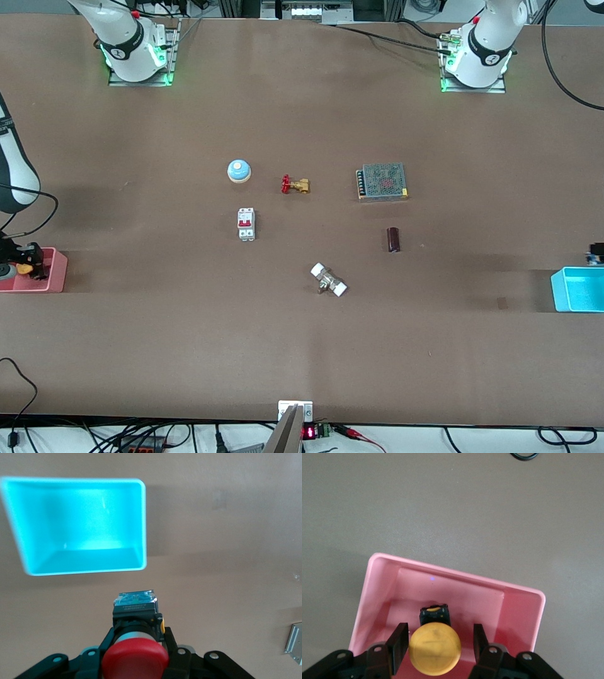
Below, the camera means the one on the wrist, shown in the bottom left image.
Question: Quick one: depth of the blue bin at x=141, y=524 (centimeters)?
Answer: 22

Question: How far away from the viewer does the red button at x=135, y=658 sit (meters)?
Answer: 0.10

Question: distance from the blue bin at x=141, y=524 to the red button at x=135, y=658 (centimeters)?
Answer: 16

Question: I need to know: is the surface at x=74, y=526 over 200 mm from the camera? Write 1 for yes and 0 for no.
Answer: 1

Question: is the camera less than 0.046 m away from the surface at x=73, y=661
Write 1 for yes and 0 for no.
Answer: 0

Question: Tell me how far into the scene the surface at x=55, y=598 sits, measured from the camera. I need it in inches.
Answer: 12

